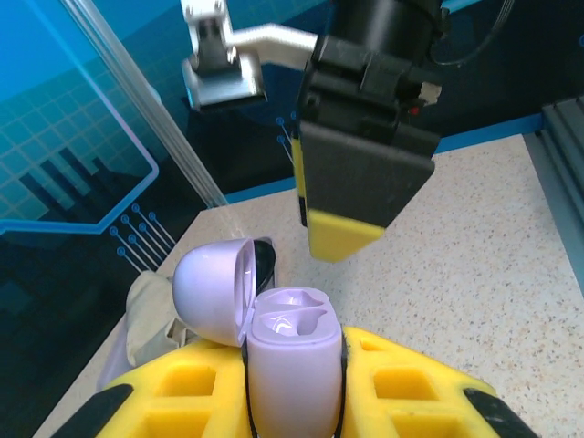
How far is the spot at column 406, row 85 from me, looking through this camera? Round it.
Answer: Around 15 centimetres.
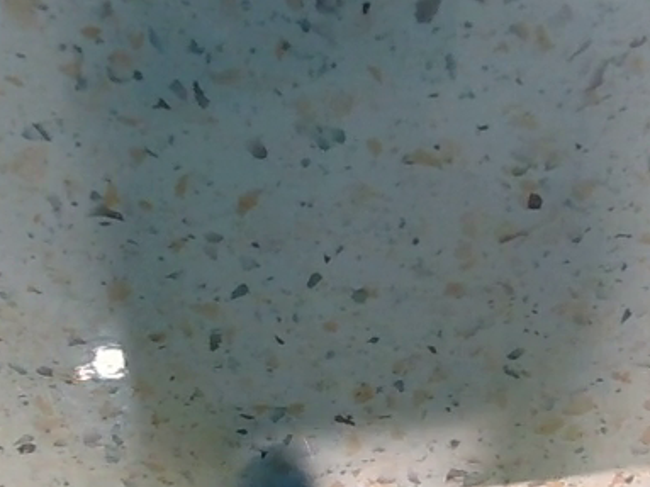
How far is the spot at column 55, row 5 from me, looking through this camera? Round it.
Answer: Around 8 centimetres.
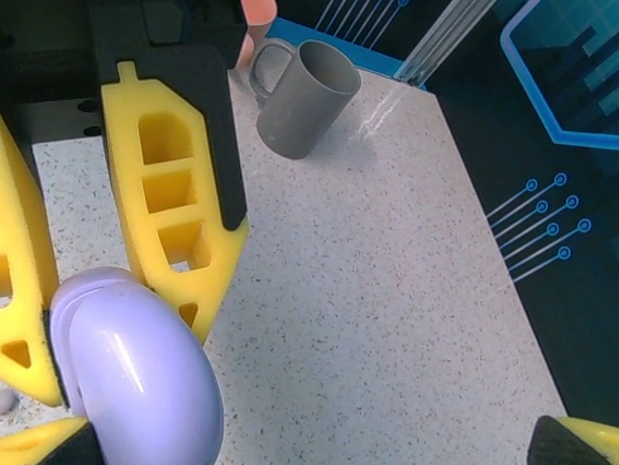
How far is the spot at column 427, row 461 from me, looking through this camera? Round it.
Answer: Around 47 centimetres.
